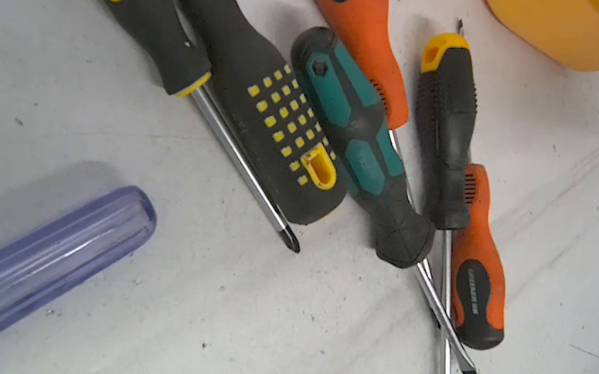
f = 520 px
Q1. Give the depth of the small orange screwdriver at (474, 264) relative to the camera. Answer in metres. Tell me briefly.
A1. Maybe 0.251 metres.

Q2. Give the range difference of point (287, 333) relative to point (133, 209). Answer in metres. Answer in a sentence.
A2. It's 0.053 metres deeper.

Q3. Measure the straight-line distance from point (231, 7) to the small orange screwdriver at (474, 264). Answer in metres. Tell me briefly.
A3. About 0.160 metres, straight-line.

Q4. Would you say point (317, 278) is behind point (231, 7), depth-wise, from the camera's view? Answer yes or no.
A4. Yes.

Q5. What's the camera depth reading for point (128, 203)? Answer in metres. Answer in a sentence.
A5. It's about 0.155 metres away.

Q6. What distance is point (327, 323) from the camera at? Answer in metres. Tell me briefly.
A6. Maybe 0.221 metres.

